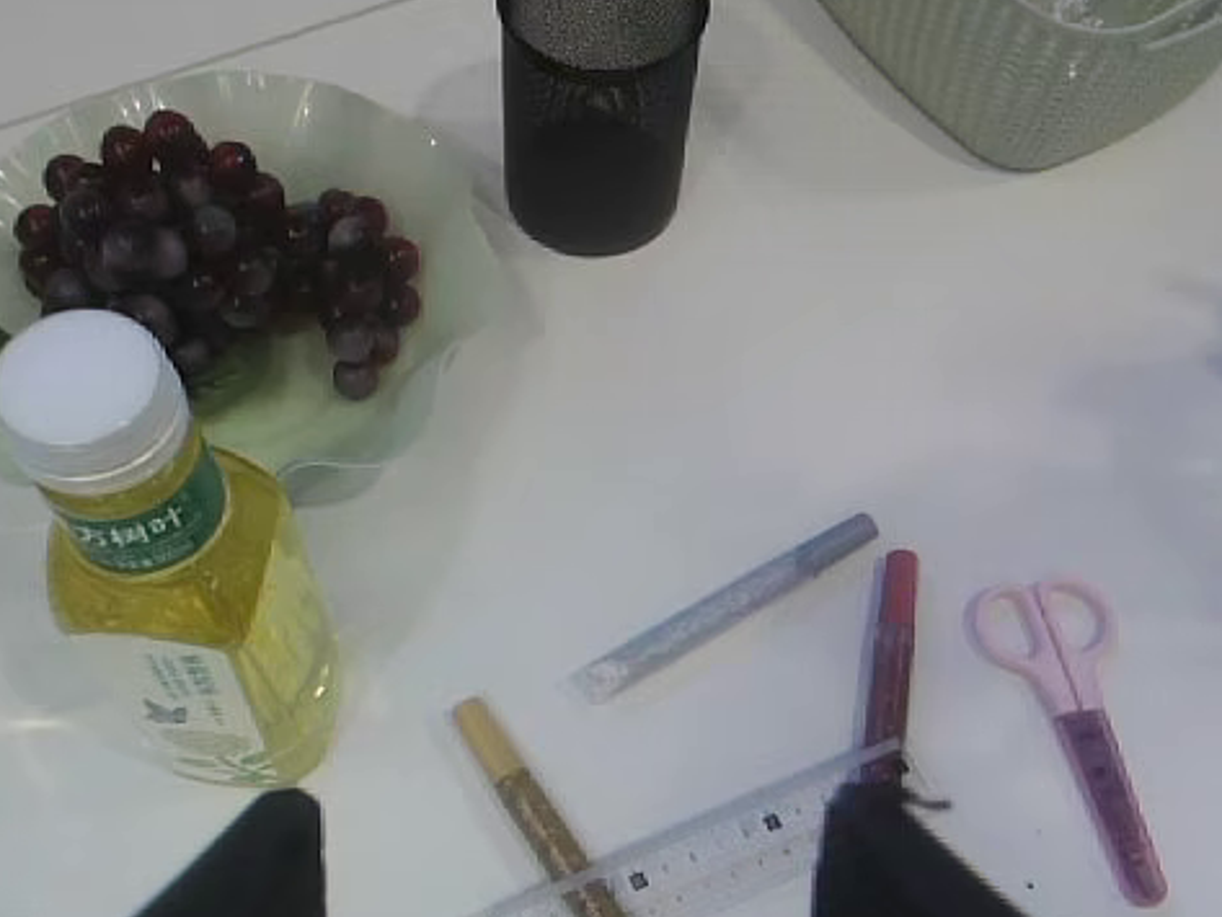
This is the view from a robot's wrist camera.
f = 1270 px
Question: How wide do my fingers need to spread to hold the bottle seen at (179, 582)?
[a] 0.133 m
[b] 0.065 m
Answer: b

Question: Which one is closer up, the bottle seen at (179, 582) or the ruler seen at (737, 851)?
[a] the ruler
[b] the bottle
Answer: b

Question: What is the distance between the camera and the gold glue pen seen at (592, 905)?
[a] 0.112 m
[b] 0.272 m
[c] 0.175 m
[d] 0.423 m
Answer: d

